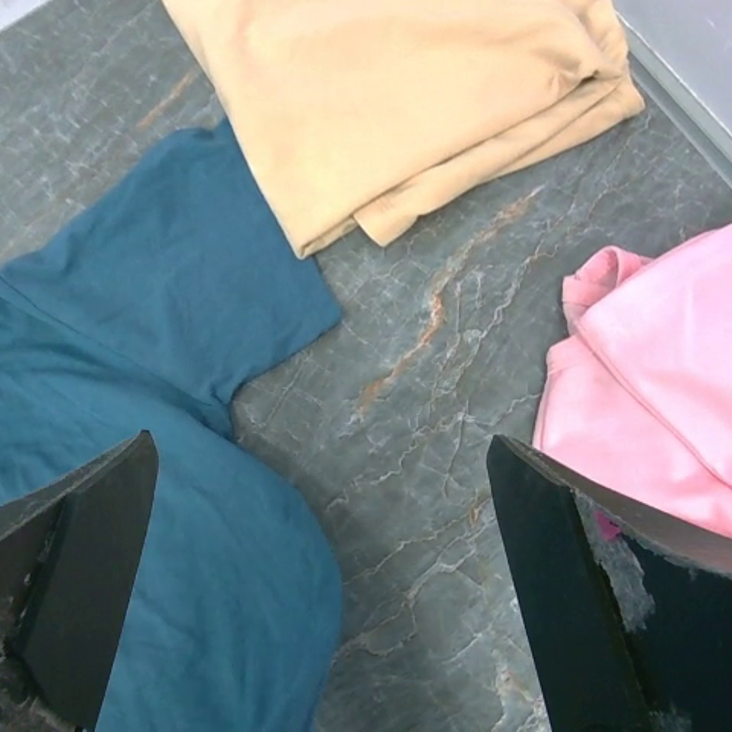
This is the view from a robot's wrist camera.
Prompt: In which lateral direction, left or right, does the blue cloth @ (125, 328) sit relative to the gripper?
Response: Left.

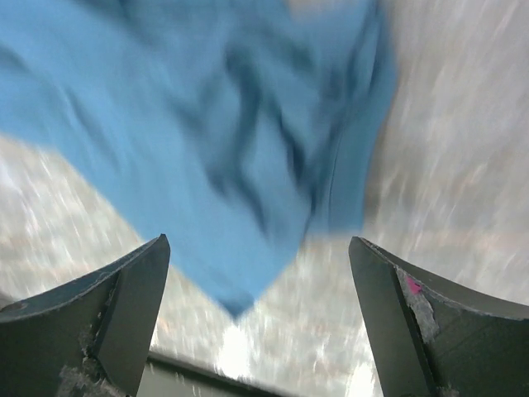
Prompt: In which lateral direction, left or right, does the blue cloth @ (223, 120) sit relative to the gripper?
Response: Left.

